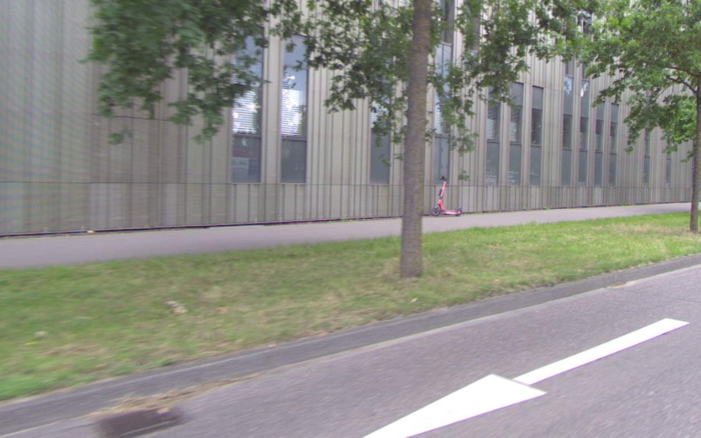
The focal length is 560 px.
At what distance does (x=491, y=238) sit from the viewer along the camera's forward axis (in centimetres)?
1170

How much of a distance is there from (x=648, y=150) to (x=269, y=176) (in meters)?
20.7

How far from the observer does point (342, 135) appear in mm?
15009

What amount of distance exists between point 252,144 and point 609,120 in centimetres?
1747

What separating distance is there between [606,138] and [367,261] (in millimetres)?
18635

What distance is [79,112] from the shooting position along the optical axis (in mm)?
11048

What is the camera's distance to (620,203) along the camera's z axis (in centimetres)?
2474

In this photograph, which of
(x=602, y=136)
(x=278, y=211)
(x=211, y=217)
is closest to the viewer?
(x=211, y=217)

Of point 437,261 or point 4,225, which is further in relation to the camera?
point 4,225

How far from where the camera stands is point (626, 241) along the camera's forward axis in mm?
11336

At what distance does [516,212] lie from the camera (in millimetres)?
18909

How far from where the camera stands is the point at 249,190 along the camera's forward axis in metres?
13.5

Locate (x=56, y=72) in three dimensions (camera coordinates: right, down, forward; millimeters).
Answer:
(-5594, -2711, 10815)

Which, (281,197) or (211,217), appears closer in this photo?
(211,217)

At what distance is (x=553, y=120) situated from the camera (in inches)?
831

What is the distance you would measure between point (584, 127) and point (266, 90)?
15.3m

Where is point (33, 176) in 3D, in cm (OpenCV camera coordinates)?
(-590, -78, 1074)

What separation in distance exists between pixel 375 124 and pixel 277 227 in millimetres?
3670

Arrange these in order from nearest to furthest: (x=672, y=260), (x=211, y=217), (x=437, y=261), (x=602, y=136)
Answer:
1. (x=437, y=261)
2. (x=672, y=260)
3. (x=211, y=217)
4. (x=602, y=136)

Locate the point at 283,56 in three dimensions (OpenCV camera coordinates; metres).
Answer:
(-1.66, -3.90, 13.75)

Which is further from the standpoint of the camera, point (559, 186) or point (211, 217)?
point (559, 186)

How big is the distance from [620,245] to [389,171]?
7.01 metres

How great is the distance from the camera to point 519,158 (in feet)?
65.4
